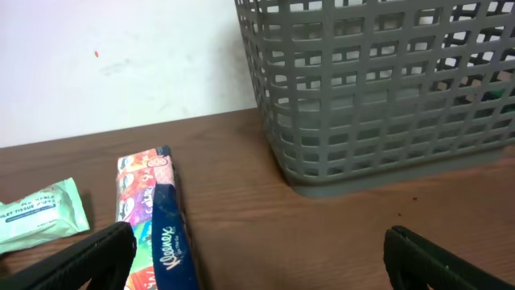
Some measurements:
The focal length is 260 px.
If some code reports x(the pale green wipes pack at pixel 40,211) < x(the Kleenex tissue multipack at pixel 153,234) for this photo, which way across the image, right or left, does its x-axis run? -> right
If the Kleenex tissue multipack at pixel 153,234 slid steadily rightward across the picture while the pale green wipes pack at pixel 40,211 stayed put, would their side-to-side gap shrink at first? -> no
